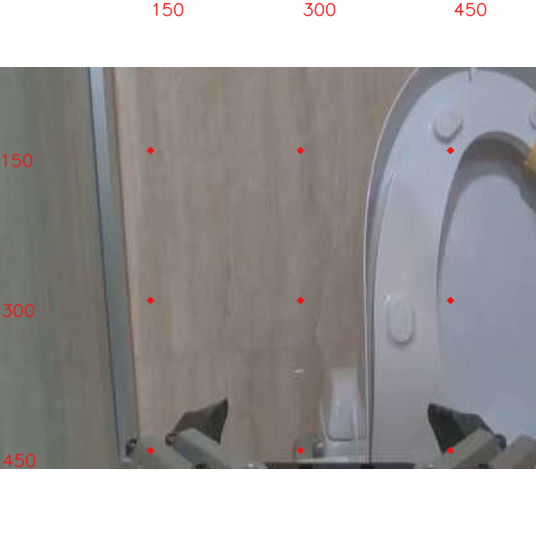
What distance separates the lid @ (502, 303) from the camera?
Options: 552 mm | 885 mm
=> 552 mm
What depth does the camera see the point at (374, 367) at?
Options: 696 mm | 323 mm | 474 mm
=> 474 mm
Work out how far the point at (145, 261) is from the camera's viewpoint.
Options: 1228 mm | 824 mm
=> 824 mm
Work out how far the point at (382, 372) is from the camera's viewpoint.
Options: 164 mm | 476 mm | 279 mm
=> 476 mm
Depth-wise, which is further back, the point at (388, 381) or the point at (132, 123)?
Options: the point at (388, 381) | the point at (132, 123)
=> the point at (132, 123)
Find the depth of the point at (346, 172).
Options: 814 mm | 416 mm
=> 814 mm
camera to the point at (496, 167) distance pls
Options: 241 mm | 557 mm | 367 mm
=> 557 mm
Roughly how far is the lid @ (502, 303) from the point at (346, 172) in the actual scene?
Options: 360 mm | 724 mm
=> 360 mm
